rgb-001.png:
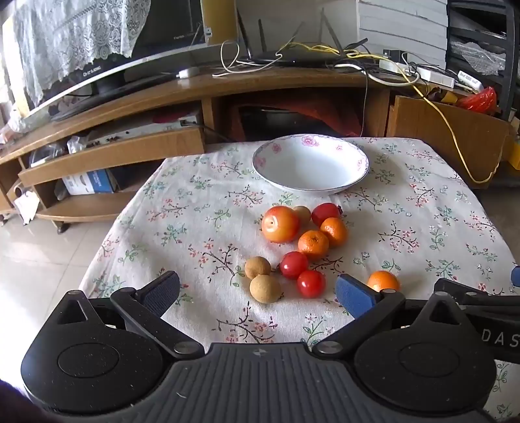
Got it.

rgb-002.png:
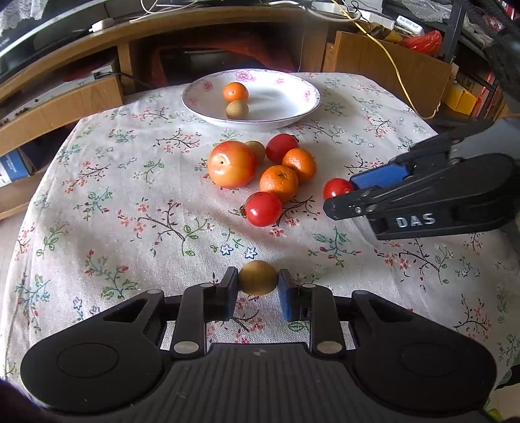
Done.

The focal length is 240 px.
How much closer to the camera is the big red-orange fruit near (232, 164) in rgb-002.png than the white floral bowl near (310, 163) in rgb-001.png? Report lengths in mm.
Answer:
209 mm.
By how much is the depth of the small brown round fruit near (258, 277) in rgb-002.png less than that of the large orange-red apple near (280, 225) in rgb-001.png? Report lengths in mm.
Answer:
120 mm.
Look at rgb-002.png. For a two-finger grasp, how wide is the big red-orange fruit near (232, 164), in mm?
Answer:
43 mm.
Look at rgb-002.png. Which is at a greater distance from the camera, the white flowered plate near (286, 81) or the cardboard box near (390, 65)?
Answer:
The cardboard box.
